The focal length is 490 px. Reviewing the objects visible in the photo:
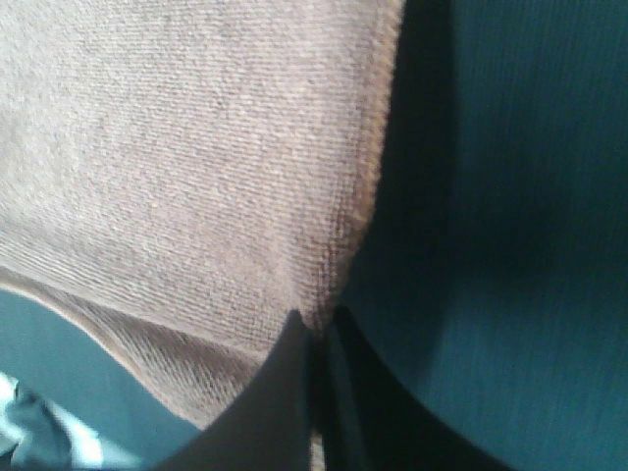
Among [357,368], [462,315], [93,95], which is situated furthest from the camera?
[93,95]

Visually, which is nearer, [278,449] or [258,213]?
[278,449]

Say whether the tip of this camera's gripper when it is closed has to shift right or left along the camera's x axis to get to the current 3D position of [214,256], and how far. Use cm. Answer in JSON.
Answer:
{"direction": "left", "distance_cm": 3.1}

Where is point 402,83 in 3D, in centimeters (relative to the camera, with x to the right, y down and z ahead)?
(2.0, -3.0, 11.0)

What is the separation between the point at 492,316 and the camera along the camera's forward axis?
11.9cm

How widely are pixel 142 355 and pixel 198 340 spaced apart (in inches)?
0.94

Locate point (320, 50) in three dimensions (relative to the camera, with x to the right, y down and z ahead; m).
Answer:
(0.002, -0.041, 0.120)

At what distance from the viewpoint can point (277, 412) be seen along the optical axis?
7.4cm

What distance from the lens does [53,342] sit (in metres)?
0.234

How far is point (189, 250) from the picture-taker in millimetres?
155

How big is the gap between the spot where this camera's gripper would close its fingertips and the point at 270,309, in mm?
26

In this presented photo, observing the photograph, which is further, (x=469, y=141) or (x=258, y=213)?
(x=258, y=213)

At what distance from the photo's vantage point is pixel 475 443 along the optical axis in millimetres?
134

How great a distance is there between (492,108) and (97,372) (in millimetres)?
203

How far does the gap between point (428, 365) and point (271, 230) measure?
0.056 meters

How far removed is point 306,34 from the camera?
0.121 metres

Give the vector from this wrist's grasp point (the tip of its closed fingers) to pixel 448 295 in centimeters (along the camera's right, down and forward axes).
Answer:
(3.3, -1.2, 0.2)

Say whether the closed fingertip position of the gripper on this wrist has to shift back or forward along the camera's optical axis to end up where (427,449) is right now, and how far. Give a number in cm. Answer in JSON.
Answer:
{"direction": "back", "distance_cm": 5.6}

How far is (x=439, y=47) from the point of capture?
0.105 m

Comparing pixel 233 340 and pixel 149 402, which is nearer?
pixel 233 340

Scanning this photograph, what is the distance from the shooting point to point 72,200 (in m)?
0.178

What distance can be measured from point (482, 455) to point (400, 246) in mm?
65

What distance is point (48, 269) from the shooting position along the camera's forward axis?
192 mm

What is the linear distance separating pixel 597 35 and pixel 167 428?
205 millimetres

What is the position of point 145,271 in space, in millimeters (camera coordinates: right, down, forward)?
(-56, 18, 165)

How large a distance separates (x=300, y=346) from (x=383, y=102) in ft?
0.189

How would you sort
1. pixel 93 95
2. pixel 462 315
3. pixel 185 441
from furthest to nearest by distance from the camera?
pixel 185 441
pixel 93 95
pixel 462 315
